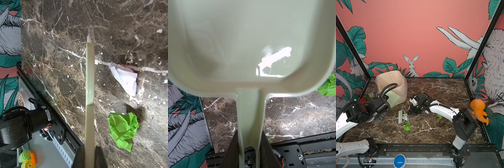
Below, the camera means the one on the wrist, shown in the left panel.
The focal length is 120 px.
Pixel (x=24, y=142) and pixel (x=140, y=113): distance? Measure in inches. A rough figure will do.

about 12 in

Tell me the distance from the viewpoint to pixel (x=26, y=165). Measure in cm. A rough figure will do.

about 63 cm

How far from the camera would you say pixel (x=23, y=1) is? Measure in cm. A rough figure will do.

about 42 cm

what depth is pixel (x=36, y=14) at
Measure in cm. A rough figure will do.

about 37 cm

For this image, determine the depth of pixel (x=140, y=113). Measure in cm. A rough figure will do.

about 18 cm

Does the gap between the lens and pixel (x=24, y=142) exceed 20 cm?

yes

